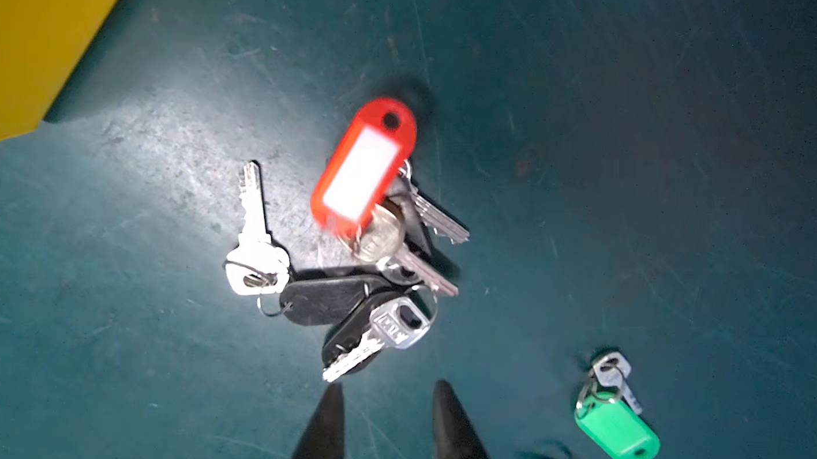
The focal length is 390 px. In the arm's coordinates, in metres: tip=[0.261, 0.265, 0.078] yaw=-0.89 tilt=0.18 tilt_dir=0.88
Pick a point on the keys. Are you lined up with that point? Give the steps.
Keys: at (360, 248)
Spot straight below the gripper: (384, 280)
Gap right in the image ≈ -0.009 m
Gap up in the image ≈ 0.015 m
Image right, in the arm's axes = (cos(yaw), sin(yaw)) = (cos(-0.89), sin(-0.89)) = (0.629, -0.777)
Image up, in the arm's axes = (-sin(yaw), cos(yaw)) = (0.777, 0.629)
Move = gap right × image right + gap up × image up = -0.009 × (0.629, -0.777) + 0.015 × (0.777, 0.629) = (0.006, 0.016) m
Target = tip + move = (0.261, 0.265) + (0.006, 0.016) = (0.267, 0.281) m
Distance to move = √(0.006² + 0.016²) = 0.017 m
Lined up (within 0.02 m)? 0.017 < 0.02, so yes
